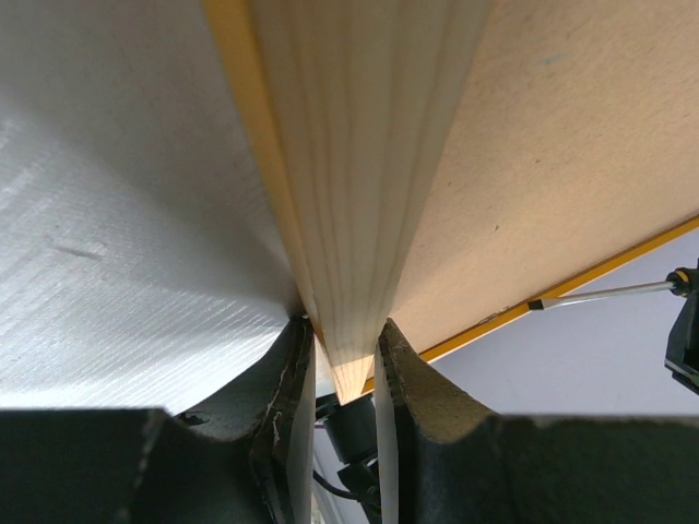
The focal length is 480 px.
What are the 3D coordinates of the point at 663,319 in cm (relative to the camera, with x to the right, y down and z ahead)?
(39.6, 7.3, 59.0)

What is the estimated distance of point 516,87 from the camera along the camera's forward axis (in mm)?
79

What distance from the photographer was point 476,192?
0.378ft

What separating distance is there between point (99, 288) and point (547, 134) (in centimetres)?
9.5

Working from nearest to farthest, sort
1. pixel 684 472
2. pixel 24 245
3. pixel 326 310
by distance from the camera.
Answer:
1. pixel 684 472
2. pixel 24 245
3. pixel 326 310

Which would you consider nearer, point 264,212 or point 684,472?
point 684,472

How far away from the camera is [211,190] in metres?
0.070

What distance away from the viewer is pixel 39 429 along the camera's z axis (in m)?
0.032

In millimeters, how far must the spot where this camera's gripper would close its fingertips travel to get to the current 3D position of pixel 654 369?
616

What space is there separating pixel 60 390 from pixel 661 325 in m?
0.671

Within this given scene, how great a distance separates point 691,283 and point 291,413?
354 millimetres

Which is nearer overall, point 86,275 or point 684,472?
point 684,472

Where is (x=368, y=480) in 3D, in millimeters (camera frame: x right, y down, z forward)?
(21, 239, 513)

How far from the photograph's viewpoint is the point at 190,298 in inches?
4.04

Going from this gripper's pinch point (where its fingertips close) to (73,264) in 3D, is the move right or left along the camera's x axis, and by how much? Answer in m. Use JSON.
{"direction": "left", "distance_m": 0.041}

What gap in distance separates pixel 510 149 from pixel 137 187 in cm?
7.5

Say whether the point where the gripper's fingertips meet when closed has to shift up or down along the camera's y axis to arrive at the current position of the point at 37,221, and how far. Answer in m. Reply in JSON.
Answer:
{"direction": "up", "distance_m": 0.025}

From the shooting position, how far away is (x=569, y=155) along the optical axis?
121 millimetres

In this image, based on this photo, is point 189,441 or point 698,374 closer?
point 189,441

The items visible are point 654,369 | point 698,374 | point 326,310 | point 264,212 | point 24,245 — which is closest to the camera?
point 24,245

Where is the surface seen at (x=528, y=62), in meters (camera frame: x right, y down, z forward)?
(0.028, -0.031, 0.074)

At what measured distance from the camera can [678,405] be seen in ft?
1.972

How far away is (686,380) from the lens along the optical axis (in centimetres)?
35.7

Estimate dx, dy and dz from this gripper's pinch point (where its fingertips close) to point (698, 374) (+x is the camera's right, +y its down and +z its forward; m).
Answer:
(0.258, 0.063, 0.195)

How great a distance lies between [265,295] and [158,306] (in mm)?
28

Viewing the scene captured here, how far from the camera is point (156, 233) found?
74 mm

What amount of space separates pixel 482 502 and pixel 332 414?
51.6 centimetres
